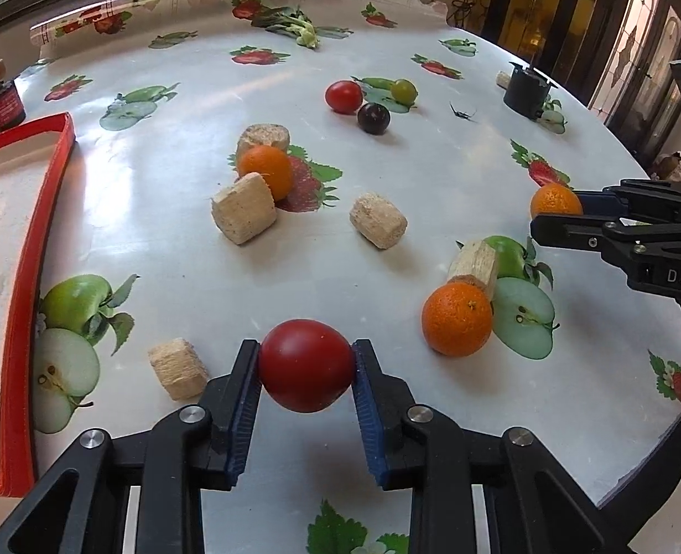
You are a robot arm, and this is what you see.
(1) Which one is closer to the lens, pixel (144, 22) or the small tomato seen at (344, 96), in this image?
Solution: The small tomato seen at (344, 96)
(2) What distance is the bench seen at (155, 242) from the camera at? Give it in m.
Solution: 0.176 m
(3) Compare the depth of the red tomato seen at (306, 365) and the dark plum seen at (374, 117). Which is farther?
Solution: The dark plum
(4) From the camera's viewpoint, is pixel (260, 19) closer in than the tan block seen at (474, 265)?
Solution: No
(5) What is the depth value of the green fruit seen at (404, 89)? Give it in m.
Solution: 0.309 m
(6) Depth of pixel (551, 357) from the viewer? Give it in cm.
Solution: 17.4 cm
